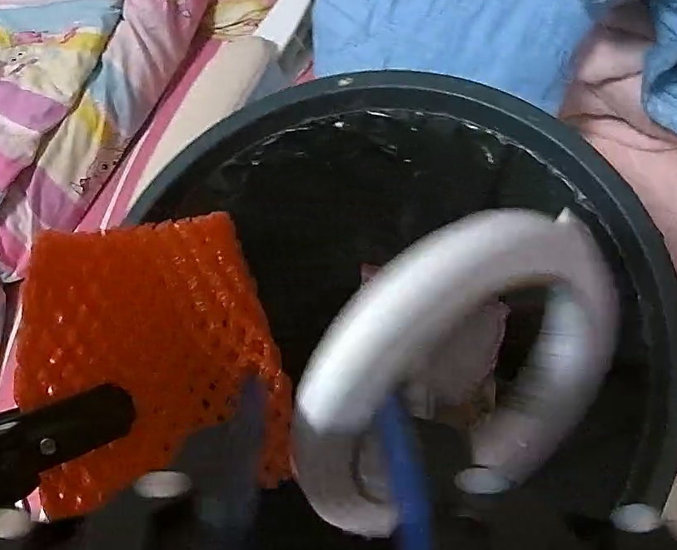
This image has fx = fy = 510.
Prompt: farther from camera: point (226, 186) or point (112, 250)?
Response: point (226, 186)

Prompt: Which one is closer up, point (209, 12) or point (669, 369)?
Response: point (669, 369)

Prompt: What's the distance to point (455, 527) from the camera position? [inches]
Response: 2.7

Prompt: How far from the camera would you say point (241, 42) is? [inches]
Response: 15.8

